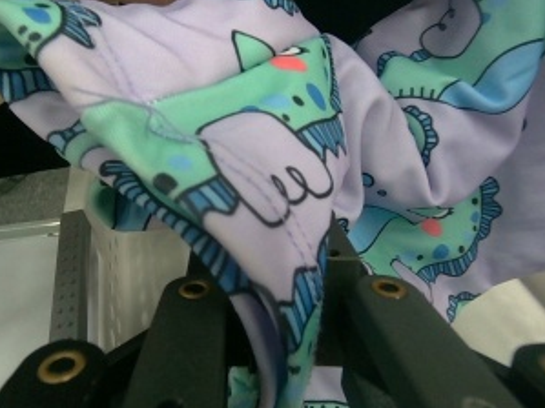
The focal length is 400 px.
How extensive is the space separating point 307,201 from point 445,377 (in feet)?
0.124

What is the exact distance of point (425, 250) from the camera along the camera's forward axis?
177 millimetres

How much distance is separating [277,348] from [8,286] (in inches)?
9.35

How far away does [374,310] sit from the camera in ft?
0.229

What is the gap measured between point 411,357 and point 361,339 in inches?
0.65

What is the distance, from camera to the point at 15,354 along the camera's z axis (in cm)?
20.9

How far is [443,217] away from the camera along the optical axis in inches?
7.04

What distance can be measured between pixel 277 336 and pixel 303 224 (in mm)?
21

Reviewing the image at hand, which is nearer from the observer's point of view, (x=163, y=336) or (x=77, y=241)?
(x=163, y=336)

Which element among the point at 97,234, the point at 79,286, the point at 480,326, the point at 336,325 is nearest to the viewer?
the point at 336,325

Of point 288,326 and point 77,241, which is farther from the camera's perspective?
point 77,241

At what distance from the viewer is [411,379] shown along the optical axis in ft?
0.178

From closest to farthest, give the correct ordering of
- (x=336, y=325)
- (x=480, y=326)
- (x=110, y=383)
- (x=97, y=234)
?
(x=110, y=383), (x=336, y=325), (x=97, y=234), (x=480, y=326)

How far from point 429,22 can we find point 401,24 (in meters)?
0.011

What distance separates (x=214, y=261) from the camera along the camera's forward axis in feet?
0.232

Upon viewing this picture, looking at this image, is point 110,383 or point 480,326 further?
point 480,326

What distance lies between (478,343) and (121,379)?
0.229 metres

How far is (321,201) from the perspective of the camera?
3.26 inches

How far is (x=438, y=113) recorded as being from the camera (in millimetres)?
165

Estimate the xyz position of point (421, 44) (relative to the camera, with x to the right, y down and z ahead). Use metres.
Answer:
(0.062, -0.067, 0.172)

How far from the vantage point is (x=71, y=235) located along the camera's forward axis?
172mm

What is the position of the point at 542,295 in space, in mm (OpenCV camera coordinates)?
(169, 58, 269)

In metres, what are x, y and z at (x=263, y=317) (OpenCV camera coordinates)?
(-0.002, 0.021, 0.072)
